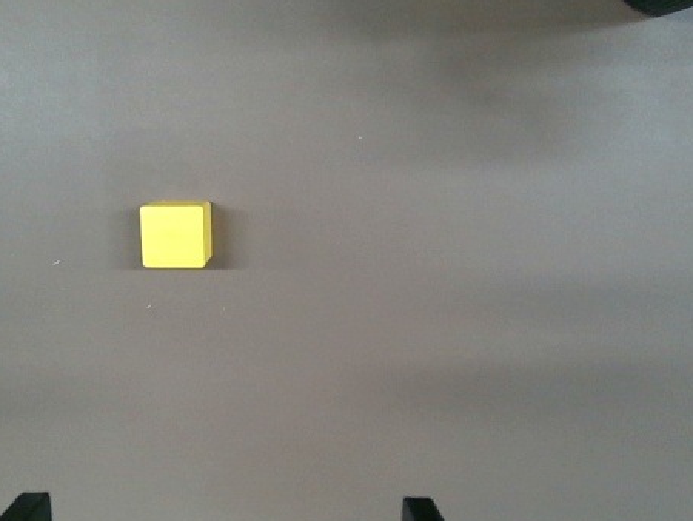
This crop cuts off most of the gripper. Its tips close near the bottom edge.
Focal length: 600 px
Input: For alignment with the block, how should the TCP move sideways and vertically in the tool frame?
Output: left by 60 millimeters and up by 77 millimeters
Input: Tell me the along-axis distance from the gripper's tips to the block.
Output: about 317 millimeters
